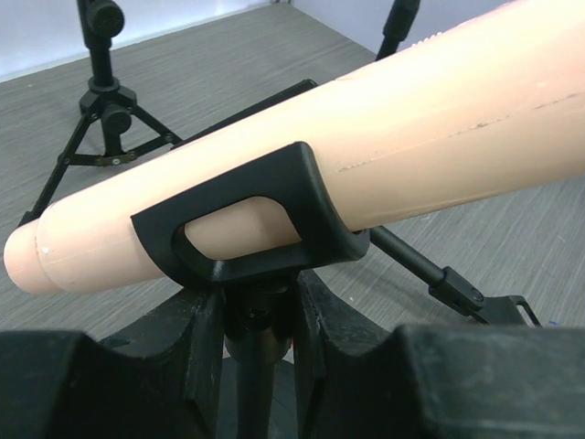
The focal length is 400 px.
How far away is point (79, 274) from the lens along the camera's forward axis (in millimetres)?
103

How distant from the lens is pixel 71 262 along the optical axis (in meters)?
0.101

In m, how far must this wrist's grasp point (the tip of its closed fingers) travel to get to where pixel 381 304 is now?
0.201

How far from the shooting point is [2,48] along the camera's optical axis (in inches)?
15.92

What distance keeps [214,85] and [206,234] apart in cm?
42.0

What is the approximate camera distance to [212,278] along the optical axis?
0.091m

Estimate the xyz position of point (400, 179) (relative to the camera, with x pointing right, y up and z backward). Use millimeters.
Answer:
(19, 7, -71)

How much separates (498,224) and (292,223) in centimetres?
39.9

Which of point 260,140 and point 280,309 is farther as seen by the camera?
point 280,309

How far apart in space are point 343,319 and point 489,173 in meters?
0.043

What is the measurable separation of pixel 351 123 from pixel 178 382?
5.3cm

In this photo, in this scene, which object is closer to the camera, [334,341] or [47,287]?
[334,341]

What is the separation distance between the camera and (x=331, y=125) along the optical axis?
0.240 ft

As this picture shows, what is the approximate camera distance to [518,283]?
0.370 meters

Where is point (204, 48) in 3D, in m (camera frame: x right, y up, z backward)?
(-0.118, 0.227, -0.515)

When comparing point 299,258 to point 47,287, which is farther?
point 47,287

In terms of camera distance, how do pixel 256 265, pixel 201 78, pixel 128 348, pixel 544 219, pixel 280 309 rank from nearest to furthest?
pixel 128 348, pixel 256 265, pixel 280 309, pixel 544 219, pixel 201 78

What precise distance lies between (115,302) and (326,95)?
0.827ft

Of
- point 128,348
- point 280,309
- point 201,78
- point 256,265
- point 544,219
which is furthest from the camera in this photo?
point 201,78

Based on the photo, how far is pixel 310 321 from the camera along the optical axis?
8.8 centimetres

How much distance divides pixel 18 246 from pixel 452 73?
0.120 metres

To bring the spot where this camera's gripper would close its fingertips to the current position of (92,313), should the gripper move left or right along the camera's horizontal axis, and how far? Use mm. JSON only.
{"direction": "left", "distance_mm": 126}

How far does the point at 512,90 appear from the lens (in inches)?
2.44

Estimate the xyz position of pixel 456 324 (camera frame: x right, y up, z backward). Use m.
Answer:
(0.132, -0.084, -0.327)

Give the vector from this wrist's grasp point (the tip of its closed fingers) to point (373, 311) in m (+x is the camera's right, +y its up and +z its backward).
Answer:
(0.077, -0.054, -0.170)

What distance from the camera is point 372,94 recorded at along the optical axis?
72mm

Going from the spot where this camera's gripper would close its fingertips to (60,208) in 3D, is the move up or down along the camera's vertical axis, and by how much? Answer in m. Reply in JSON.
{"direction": "up", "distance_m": 0.022}
